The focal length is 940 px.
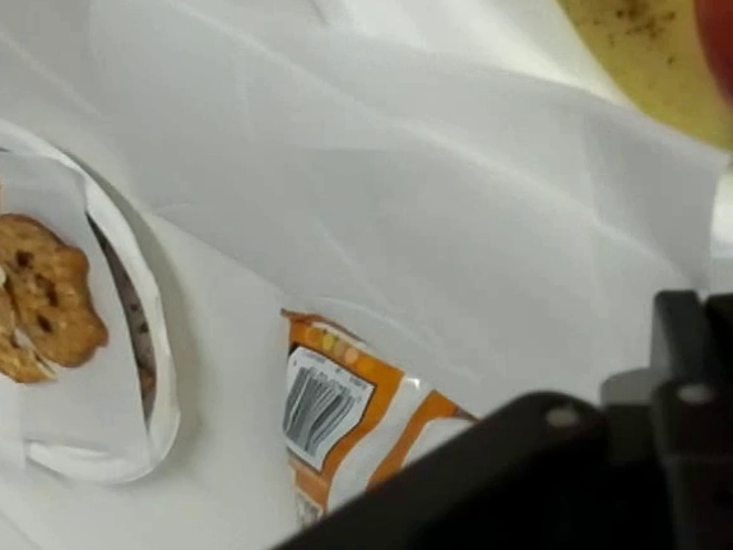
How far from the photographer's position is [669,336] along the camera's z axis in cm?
14.6

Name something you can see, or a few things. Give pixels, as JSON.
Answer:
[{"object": "napkin", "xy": [427, 179]}]

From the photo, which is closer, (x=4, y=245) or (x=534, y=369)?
(x=534, y=369)

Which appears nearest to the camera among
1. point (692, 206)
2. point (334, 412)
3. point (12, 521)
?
point (692, 206)

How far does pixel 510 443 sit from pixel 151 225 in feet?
0.83

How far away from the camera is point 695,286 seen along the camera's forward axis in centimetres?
16.4

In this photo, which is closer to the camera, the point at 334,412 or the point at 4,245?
the point at 334,412

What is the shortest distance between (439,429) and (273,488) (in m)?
0.12

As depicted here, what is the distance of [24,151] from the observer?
0.35 metres

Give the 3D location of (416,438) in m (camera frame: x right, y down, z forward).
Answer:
(0.014, 0.045, 0.260)

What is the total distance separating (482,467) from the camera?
10.8 cm

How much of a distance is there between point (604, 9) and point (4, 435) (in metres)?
0.33

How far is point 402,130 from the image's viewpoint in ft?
0.65

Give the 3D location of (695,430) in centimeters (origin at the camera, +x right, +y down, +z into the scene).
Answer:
(4.1, 2.0, 11.3)

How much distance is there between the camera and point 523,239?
0.617 feet

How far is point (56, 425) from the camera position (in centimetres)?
39.9

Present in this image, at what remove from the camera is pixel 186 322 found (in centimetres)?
35.5

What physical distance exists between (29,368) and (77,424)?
0.03m
